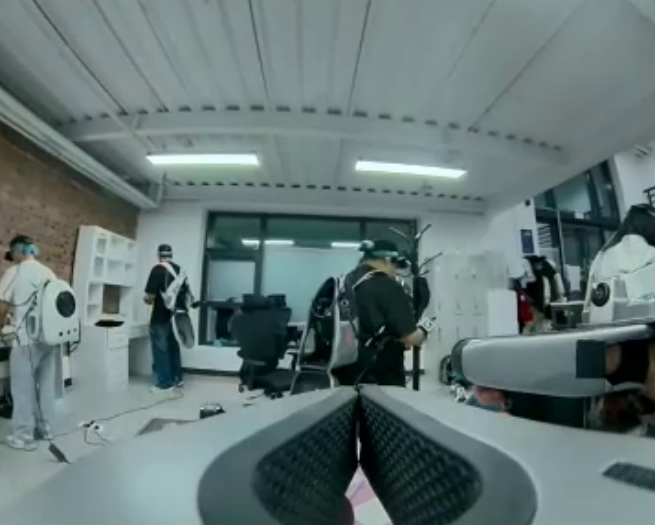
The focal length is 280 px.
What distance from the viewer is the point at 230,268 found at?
175.94 inches

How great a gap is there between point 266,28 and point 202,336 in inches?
166.36

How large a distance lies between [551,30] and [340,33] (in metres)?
1.517

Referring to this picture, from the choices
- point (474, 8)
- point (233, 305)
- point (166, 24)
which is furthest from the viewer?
point (233, 305)

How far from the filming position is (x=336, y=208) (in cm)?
445.7

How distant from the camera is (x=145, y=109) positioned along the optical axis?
2.371 m

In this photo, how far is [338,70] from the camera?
1.945 metres

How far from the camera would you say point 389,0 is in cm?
128.6

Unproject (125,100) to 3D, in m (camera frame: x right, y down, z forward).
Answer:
(-2.011, -1.535, 2.184)

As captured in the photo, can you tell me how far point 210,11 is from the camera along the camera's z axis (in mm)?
1389

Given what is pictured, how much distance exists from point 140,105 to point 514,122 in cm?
382.4

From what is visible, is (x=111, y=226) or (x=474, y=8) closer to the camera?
(x=474, y=8)

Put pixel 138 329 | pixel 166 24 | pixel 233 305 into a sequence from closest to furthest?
pixel 166 24 → pixel 138 329 → pixel 233 305

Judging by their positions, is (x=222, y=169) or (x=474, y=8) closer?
(x=474, y=8)

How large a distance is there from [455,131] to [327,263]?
277.5 centimetres

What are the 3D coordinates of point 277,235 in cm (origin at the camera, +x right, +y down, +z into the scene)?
(-82.1, -43.5, 456.2)

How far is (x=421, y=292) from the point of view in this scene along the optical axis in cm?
190.8

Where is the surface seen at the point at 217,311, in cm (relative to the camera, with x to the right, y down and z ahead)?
(-180.8, 80.2, 445.1)

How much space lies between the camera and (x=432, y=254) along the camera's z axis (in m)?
4.436

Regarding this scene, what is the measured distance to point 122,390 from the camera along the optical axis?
294.5 cm

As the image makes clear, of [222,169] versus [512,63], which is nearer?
[512,63]

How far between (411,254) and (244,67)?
2.007m

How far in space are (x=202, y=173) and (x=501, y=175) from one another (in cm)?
444.9
